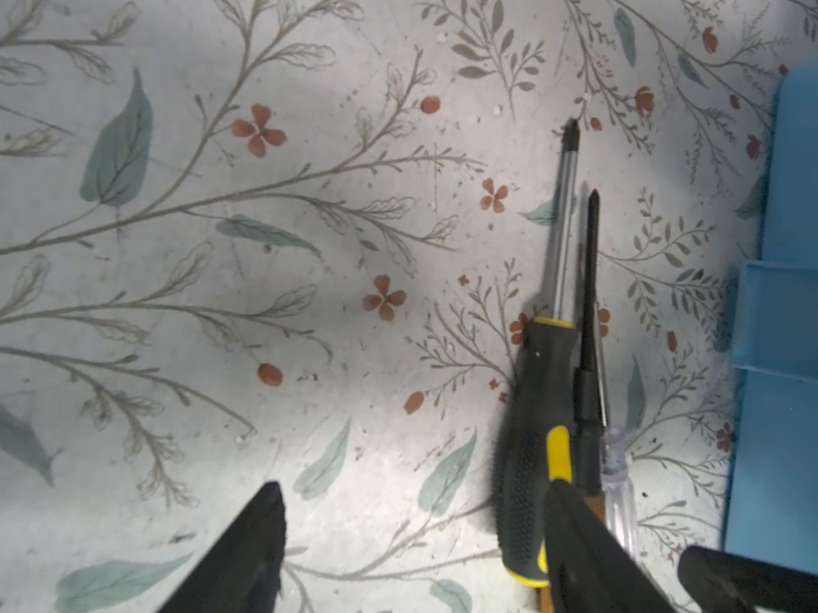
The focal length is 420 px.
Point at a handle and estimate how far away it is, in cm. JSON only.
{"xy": [536, 463], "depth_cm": 14.3}
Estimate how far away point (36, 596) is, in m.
0.110
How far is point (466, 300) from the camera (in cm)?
15.5
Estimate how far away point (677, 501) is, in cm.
19.9
